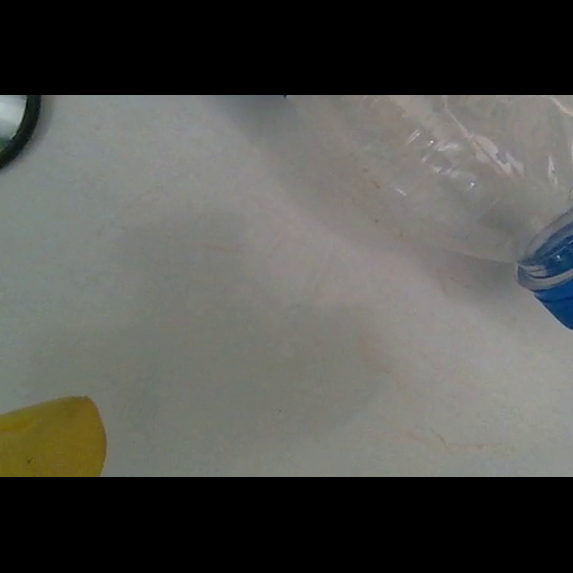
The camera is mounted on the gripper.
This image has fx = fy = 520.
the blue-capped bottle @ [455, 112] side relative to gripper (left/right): Right
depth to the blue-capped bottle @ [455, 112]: 0.107 metres
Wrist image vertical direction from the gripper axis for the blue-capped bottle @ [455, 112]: Up
